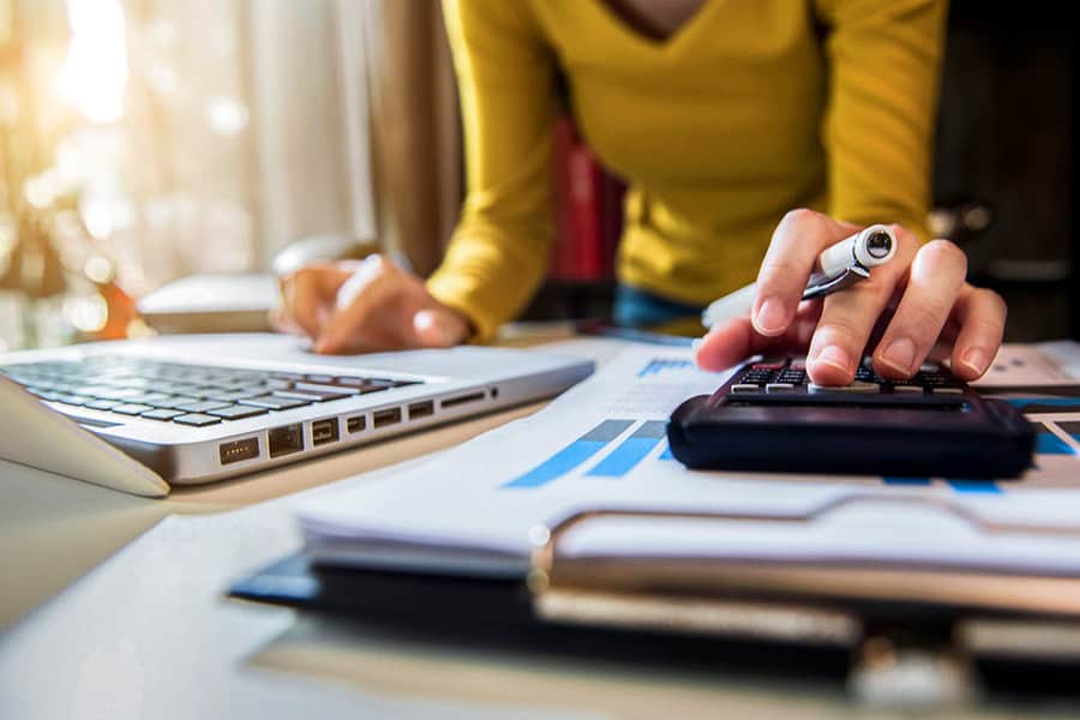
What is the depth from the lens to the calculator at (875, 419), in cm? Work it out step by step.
Opposite edges: (668, 419), (1037, 433)
Actual size parallel to the image plane ~ 11.4 cm
Size in pixels = sqrt((1037 - 668)**2 + (433 - 419)**2) = 369 px
Focal length ~ 830 px
Distance = focal length * actual size / size in pixels = 830 * 11.4 / 369 = 25.6 cm
